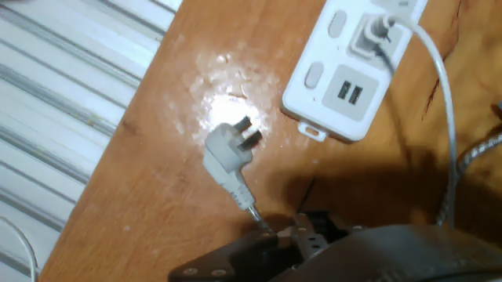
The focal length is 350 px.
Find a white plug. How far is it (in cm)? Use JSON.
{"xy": [227, 155], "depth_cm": 29.5}
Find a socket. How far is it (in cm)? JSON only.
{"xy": [339, 82], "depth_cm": 29.2}
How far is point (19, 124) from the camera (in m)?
0.325
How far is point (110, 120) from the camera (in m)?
0.326
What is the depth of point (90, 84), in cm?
32.4
